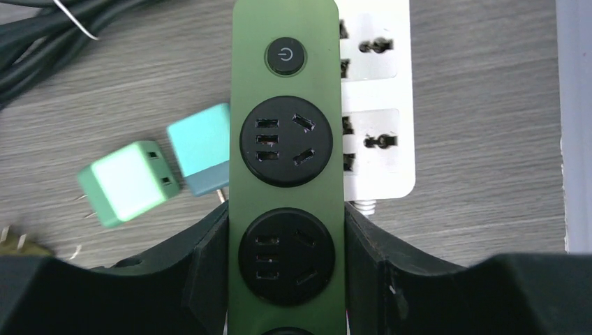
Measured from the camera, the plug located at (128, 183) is eighteen centimetres away.
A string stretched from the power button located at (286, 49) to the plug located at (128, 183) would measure thirteen centimetres.
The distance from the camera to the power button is twelve centimetres.
